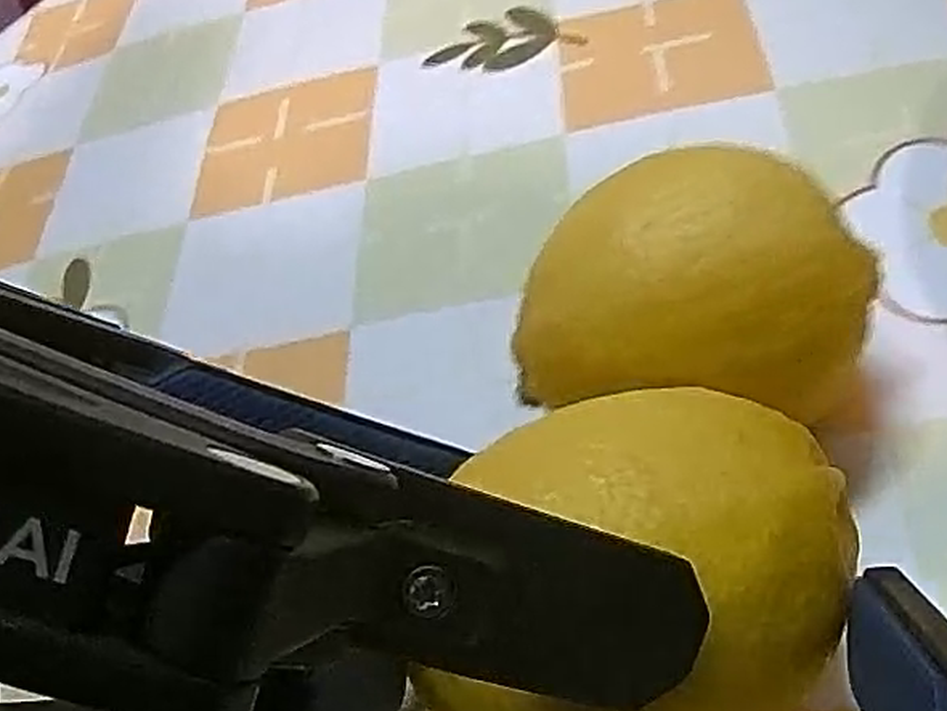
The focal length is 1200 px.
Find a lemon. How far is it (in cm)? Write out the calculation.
Location: (713, 270)
Edges: (531, 269), (876, 291)
Size in the image = sqrt((876 - 531)^2 + (291 - 269)^2) = 346 px
Physical size: about 6.1 cm
Distance from the camera = focal length * physical size / size in the image = 1200 * 6.1 / 346 = 21.2 cm
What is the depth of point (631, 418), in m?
0.147
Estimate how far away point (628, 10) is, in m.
0.344
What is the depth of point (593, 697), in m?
0.126
